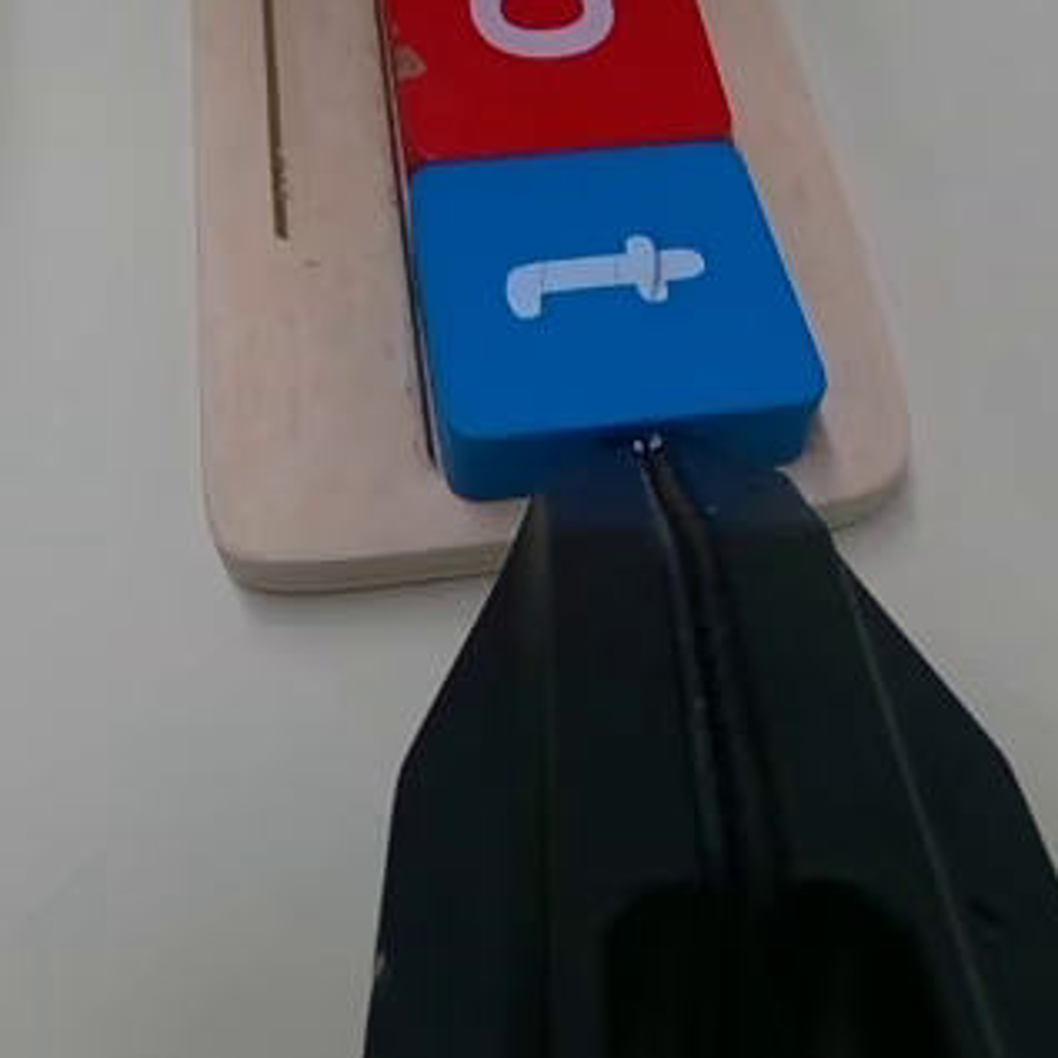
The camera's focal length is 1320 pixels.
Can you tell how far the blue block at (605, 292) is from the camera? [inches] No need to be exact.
approximately 5 inches
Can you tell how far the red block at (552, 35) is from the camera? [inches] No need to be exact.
approximately 5 inches
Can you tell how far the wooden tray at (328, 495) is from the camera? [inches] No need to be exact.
approximately 5 inches
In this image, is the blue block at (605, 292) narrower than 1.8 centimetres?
no
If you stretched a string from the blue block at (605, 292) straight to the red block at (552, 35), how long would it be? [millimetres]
approximately 31 millimetres
